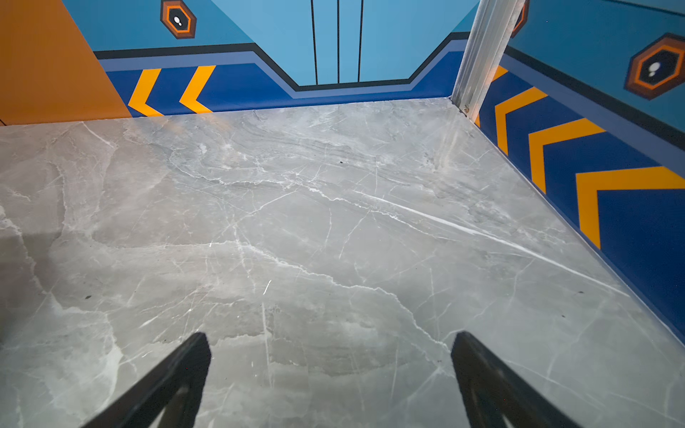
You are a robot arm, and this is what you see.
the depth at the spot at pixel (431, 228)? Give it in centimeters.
22.9
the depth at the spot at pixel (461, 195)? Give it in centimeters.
25.8
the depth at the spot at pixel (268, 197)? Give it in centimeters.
25.9
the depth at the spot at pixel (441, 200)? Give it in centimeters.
25.3
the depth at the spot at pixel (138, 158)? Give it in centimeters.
30.8
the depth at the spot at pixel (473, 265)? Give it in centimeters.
20.3
